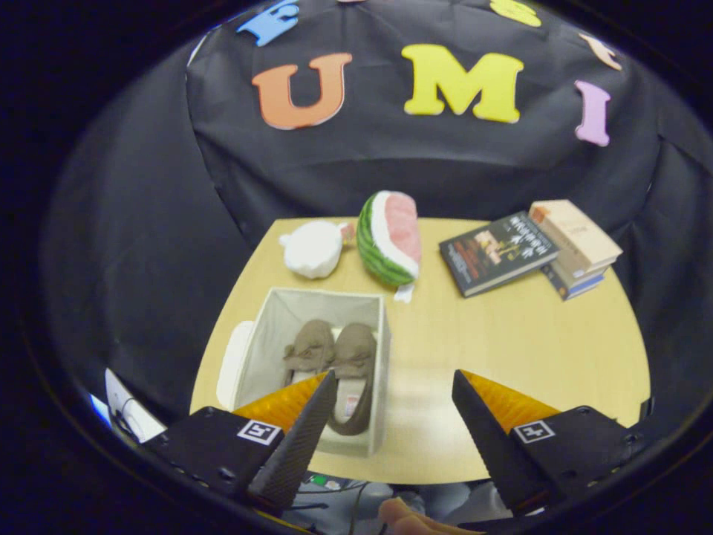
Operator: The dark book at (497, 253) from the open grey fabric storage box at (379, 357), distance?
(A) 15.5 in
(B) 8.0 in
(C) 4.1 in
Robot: A
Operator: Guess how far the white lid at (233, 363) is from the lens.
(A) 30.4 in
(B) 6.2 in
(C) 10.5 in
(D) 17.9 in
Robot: D
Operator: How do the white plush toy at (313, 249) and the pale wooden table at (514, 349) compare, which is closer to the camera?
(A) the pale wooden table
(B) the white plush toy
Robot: A
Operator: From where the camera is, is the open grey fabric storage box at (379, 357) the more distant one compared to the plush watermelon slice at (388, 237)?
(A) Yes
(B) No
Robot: B
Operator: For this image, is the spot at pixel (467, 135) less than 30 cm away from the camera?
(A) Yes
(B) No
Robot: B
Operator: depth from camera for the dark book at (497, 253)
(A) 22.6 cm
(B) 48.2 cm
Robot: B
